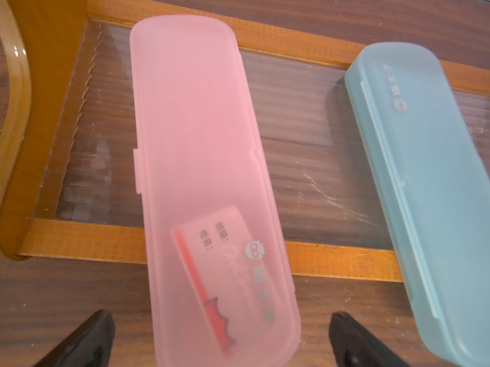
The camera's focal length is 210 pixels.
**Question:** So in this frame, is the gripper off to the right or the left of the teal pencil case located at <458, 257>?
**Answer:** left

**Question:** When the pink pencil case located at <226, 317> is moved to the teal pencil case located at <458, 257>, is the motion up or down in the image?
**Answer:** up

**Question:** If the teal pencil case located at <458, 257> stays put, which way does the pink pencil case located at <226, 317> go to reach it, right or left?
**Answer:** right

